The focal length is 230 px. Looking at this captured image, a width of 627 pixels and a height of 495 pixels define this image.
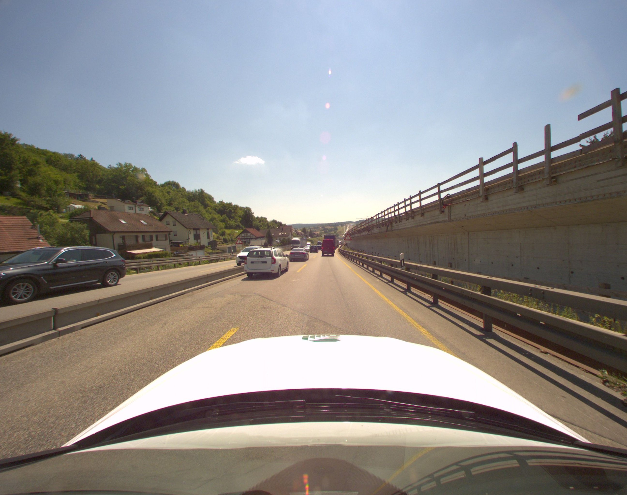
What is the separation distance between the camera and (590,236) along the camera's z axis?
684cm

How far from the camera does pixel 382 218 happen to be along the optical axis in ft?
82.7

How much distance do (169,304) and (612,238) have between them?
1204cm

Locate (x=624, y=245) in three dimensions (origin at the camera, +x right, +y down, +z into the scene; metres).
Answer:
(7.97, -0.02, 6.09)

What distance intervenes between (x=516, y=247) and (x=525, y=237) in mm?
576

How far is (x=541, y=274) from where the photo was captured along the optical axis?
8398 mm

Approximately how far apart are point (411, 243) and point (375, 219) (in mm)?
8909

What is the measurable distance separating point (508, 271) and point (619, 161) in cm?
569

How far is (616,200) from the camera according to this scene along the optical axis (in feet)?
18.1

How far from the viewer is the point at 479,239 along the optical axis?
1159cm

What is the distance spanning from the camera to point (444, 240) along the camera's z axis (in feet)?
49.0

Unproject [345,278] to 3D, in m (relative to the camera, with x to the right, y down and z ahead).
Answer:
(1.29, 1.51, 11.12)

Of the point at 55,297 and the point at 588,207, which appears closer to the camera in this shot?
the point at 588,207

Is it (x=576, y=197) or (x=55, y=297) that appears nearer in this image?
(x=576, y=197)

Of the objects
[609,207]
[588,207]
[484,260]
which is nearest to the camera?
[609,207]

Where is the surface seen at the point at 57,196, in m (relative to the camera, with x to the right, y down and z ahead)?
(-63.53, -11.88, 57.30)

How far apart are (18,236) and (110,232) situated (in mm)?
9172

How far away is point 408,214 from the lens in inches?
713

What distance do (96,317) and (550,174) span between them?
478 inches

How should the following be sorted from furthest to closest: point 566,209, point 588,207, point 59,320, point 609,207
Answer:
point 566,209 > point 588,207 > point 609,207 > point 59,320

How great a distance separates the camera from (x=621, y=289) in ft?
20.3

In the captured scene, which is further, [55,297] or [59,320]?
[55,297]

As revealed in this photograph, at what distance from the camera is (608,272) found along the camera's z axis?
645 cm
